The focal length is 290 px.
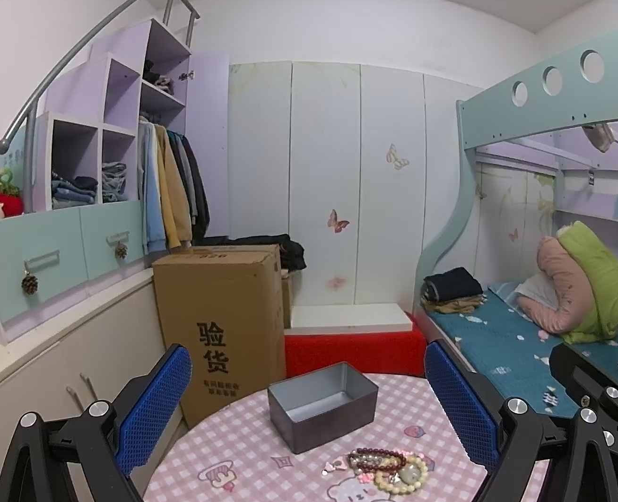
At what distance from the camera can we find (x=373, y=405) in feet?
1.27

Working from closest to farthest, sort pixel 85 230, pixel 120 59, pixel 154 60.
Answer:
1. pixel 85 230
2. pixel 120 59
3. pixel 154 60

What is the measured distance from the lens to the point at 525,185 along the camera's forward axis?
5.156 feet

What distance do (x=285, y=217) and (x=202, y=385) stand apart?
1001mm

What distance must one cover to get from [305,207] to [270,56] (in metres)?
0.97

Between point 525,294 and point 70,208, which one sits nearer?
point 70,208

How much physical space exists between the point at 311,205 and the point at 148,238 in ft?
2.97

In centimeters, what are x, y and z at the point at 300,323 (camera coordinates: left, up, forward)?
(4.6, -37.4, 148.9)

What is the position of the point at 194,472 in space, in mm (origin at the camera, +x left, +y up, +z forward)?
(152, -292, 283)

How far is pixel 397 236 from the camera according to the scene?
166.9 centimetres

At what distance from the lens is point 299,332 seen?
143.1cm

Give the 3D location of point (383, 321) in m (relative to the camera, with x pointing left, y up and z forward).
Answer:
(-0.395, -0.369, 1.476)

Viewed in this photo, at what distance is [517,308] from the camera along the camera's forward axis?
1.40m

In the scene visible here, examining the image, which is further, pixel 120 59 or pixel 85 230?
pixel 120 59

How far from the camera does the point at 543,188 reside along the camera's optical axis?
157.0 cm

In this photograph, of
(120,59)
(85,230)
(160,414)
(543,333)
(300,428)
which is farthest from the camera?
(543,333)

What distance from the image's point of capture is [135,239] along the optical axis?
102.0cm

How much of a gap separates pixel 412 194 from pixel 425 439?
4.863ft

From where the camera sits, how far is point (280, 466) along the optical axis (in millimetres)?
312

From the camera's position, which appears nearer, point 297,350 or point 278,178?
point 297,350

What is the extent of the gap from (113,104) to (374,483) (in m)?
1.52

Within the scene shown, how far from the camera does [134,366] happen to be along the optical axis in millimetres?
817

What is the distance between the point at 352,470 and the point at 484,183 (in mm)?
1818
